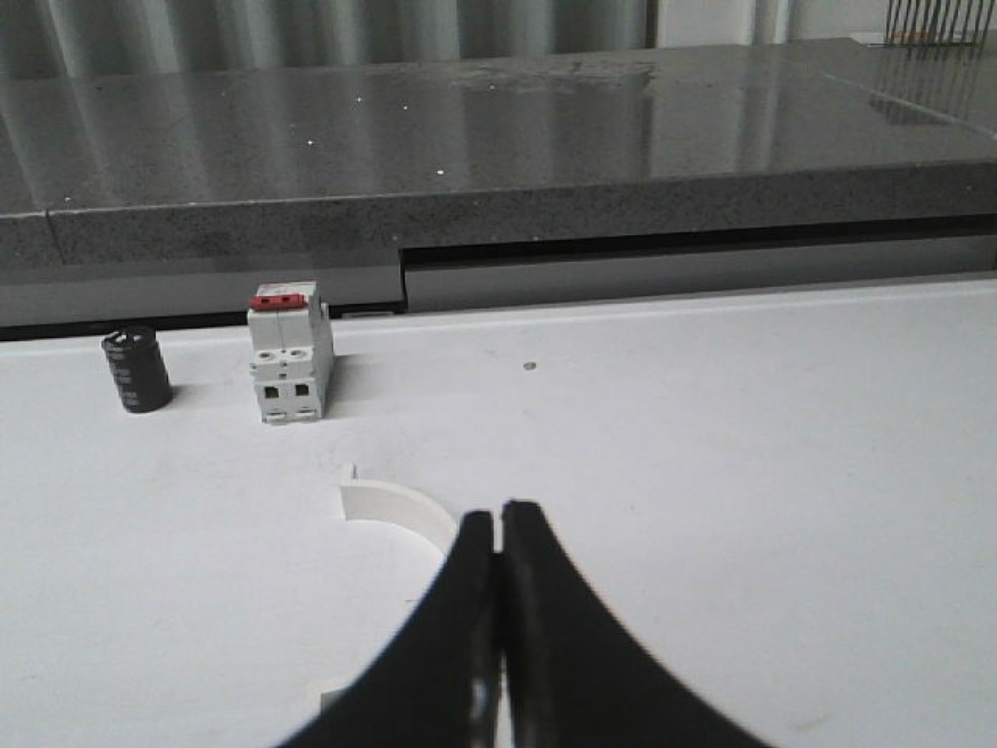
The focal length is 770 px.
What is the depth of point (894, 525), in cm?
36.7
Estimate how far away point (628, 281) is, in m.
0.585
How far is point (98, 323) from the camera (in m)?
0.578
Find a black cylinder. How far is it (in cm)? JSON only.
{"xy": [130, 349], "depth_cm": 46.0}
